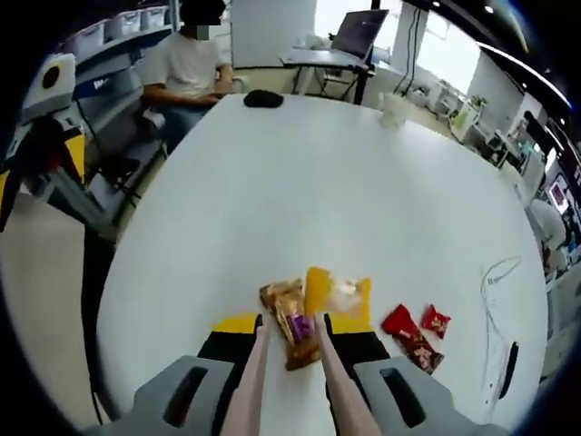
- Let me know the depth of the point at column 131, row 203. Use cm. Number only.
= 110.2
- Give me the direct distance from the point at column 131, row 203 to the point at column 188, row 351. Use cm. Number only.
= 153.7
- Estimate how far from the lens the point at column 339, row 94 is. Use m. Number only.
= 2.303
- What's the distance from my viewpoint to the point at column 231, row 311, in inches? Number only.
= 6.6
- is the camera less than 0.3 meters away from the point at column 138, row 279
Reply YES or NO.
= YES.
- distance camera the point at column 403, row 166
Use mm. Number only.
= 307
